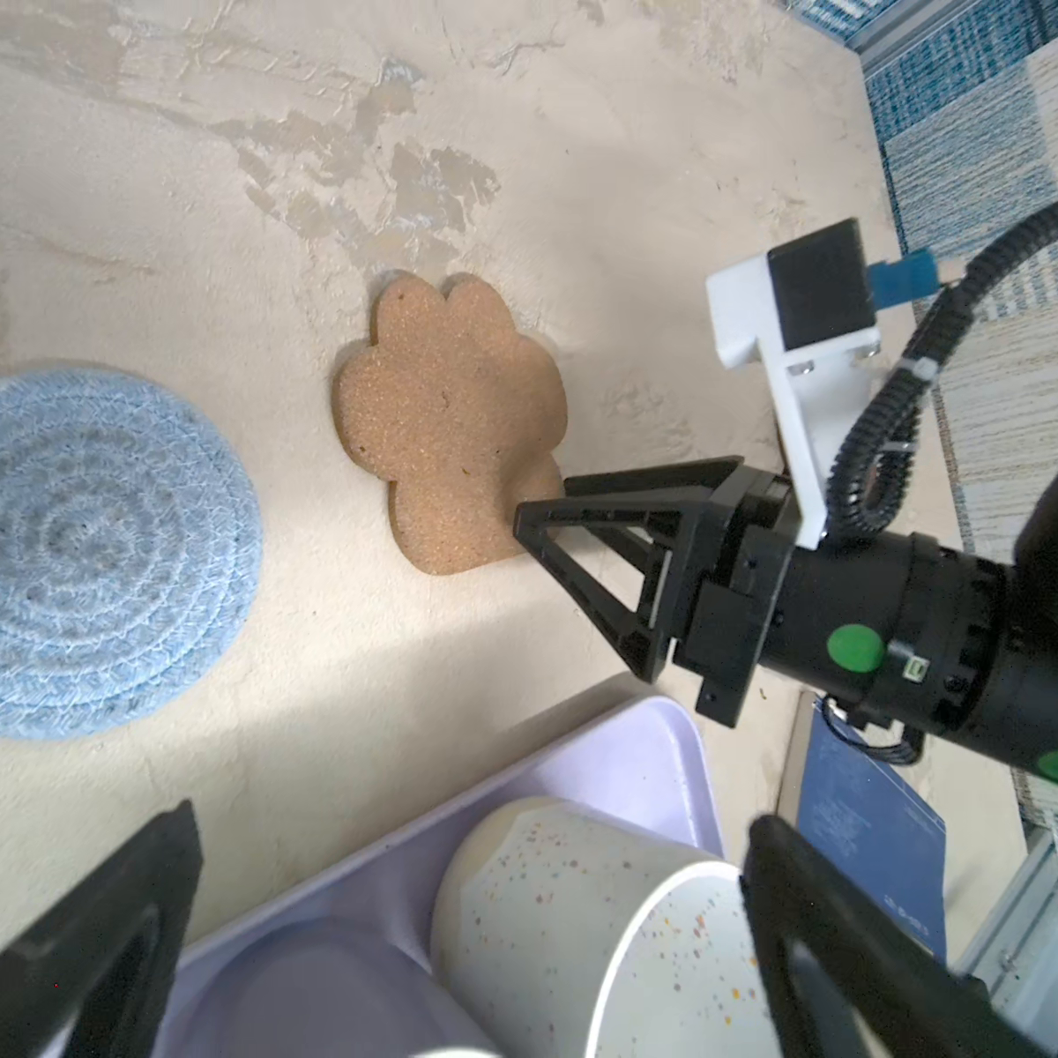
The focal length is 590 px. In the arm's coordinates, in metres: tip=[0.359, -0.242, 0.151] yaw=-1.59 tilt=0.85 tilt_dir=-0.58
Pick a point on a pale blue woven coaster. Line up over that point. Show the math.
Pale blue woven coaster: at (47, 541)
Where the gripper would land: (262, 746)
Offset right in the image ≈ -0.068 m
Offset up in the image ≈ 0.060 m
Image right, in the arm's axes = (cos(yaw), sin(yaw)) = (cos(-1.59), sin(-1.59)) = (-0.019, -1.000)
Image up, in the arm's axes = (-sin(yaw), cos(yaw)) = (1.000, -0.019)
Move = offset right × image right + offset up × image up = -0.068 × (-0.019, -1.000) + 0.060 × (1.000, -0.019) = (0.061, 0.067) m
New position = tip + move = (0.359, -0.242) + (0.061, 0.067) = (0.420, -0.175) m
Length of the move = √(0.061² + 0.067²) = 0.091 m
Lined up already (within 0.02 m)? 0.091 ≥ 0.02, so no
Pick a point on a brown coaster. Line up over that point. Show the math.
Brown coaster: at (446, 402)
Where the gripper would land: (262, 746)
Offset right in the image ≈ 0.066 m
Offset up in the image ≈ 0.128 m
Image right, in the arm's axes = (cos(yaw), sin(yaw)) = (cos(-1.59), sin(-1.59)) = (-0.019, -1.000)
Image up, in the arm's axes = (-sin(yaw), cos(yaw)) = (1.000, -0.019)
Move = offset right × image right + offset up × image up = 0.066 × (-0.019, -1.000) + 0.128 × (1.000, -0.019) = (0.127, -0.068) m
New position = tip + move = (0.359, -0.242) + (0.127, -0.068) = (0.486, -0.310) m
Length of the move = √(0.127² + (-0.068)²) = 0.144 m
Lined up already (within 0.02 m)? 0.144 ≥ 0.02, so no
